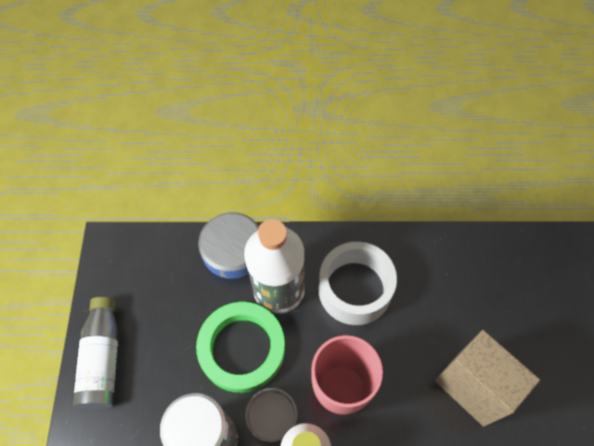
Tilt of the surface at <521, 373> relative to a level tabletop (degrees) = 0°
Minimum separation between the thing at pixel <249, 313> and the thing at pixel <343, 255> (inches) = 2.5 inches
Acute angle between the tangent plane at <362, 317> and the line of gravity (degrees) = 1°
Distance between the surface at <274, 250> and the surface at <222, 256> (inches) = 6.0 inches
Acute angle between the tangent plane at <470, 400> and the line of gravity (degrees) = 0°
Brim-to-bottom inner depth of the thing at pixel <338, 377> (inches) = 4.2 inches
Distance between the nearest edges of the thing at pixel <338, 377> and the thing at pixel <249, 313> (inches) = 1.8 inches
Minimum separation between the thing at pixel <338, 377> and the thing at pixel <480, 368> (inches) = 3.1 inches
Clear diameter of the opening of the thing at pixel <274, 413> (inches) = 2.3 inches
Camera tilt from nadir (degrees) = 26°
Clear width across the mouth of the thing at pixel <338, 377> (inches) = 2.7 inches
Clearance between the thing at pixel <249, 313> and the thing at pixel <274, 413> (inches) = 0.3 inches
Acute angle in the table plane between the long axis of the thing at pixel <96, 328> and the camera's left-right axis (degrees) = 87°
